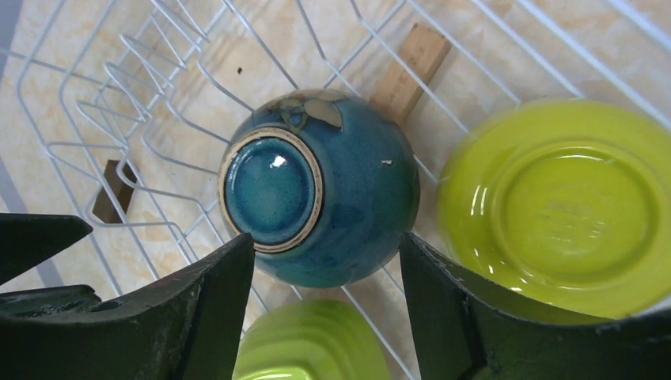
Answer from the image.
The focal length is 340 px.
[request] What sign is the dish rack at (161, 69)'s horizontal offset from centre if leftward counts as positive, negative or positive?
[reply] positive
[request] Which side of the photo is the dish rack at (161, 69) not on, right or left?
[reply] right
